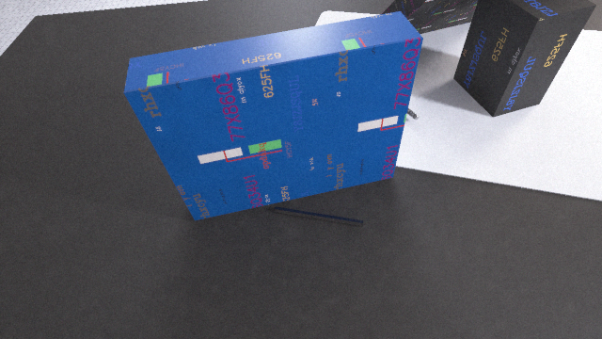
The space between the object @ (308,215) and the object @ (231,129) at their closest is 0.2 inches.
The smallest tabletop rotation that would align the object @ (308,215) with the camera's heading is 73°.
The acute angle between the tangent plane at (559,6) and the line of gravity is 90°.
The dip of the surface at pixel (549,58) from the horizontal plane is 90°.
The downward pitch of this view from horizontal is 50°.
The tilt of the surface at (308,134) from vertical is 0°.
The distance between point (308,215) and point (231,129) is 4.5 inches.
